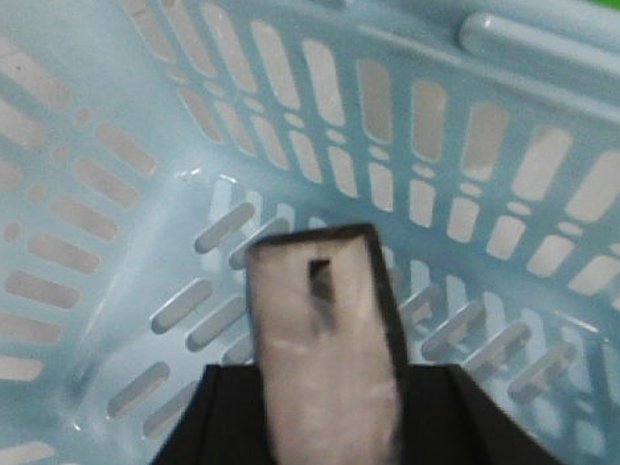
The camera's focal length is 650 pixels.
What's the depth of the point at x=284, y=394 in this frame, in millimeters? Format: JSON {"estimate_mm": 95}
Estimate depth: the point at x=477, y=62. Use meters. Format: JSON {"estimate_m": 0.178}
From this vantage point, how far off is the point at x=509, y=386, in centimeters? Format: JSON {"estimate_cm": 30.9}
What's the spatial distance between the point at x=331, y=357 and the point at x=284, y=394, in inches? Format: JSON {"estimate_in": 0.3}
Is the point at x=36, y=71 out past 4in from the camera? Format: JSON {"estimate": true}
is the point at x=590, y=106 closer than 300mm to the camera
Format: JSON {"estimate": true}
